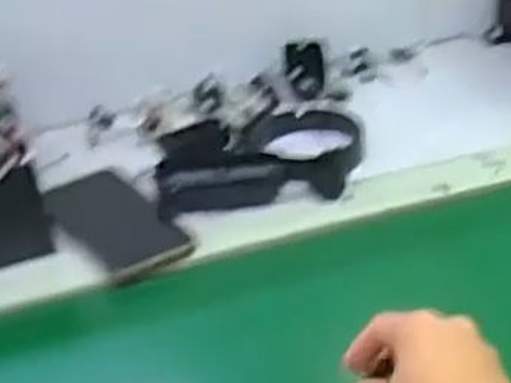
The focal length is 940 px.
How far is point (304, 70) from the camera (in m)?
0.929
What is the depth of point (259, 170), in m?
0.809
